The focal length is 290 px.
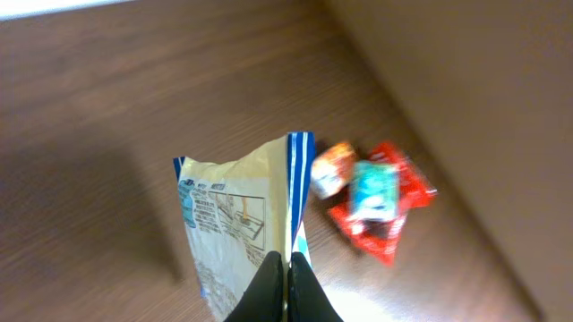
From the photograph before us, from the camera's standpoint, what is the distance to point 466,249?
50.2 cm

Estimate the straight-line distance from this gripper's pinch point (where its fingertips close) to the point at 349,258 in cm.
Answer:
33.4

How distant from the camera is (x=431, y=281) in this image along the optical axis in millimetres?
446

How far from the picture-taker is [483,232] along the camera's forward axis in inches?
21.07

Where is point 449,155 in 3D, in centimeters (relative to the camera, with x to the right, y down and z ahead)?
(31.1, -0.9, 54.1)

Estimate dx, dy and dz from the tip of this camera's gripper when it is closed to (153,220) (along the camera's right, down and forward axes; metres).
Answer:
(-0.142, 0.031, 0.221)

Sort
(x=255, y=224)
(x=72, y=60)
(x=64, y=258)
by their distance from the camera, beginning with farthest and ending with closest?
(x=72, y=60)
(x=64, y=258)
(x=255, y=224)

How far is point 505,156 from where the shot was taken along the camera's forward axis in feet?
1.56

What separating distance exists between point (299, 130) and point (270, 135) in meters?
0.05

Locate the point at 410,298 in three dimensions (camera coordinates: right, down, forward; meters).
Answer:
(0.183, 0.201, 0.418)

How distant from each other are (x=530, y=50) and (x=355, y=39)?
282 mm

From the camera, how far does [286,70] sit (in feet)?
1.56

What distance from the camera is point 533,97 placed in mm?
420

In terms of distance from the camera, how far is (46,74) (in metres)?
0.32

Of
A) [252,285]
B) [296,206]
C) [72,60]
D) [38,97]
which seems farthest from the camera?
[72,60]

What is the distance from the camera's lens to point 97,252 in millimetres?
284

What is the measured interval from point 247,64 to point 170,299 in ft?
1.08

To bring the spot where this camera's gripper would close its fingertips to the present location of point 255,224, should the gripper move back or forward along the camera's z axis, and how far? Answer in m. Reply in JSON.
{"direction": "forward", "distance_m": 0.024}

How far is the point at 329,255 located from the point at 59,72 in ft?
1.30

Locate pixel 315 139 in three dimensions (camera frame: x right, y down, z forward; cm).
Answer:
(4.9, -3.2, 45.2)

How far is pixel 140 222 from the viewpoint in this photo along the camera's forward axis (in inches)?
12.18

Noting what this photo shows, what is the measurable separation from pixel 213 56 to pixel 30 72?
213mm

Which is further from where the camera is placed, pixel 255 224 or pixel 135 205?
pixel 135 205

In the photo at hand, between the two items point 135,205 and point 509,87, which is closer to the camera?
point 135,205

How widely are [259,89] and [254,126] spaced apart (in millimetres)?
64

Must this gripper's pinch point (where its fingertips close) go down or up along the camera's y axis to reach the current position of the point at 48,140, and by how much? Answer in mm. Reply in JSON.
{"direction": "up", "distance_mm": 55}

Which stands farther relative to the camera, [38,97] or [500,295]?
[500,295]
